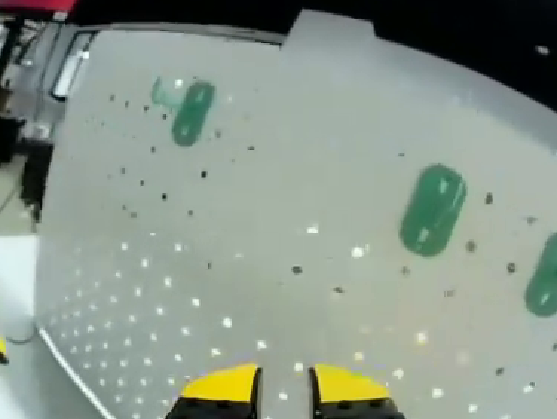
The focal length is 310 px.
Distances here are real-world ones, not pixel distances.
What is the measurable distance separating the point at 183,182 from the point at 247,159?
49 mm

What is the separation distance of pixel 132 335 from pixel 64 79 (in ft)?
16.533

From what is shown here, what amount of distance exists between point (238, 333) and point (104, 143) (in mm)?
190

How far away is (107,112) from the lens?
236 mm

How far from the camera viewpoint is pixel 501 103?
208.3 centimetres

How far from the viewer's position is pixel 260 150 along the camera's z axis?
0.176 metres

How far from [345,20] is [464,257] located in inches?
123.60

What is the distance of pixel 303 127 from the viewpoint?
167mm

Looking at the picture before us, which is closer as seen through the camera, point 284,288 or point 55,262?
point 284,288

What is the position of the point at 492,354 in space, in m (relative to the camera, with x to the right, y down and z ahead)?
(0.111, 0.074, 0.123)

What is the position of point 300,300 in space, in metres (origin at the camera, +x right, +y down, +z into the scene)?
(0.012, 0.050, 0.166)

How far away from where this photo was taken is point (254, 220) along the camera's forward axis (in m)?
0.177

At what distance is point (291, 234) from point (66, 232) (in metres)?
0.238

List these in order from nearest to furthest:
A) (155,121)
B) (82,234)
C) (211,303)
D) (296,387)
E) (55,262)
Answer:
(296,387) < (211,303) < (155,121) < (82,234) < (55,262)

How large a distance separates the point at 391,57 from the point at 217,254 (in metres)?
2.871

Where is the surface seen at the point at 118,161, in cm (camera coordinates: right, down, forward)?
(-12.8, -3.9, 22.7)

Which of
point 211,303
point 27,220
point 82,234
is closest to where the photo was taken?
point 211,303

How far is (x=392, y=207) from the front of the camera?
0.485ft

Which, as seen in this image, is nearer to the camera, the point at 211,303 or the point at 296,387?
the point at 296,387

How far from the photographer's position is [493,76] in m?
2.115

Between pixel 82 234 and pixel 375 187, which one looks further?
pixel 82 234

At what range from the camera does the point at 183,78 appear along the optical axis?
0.663ft

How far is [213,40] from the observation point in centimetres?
19.3
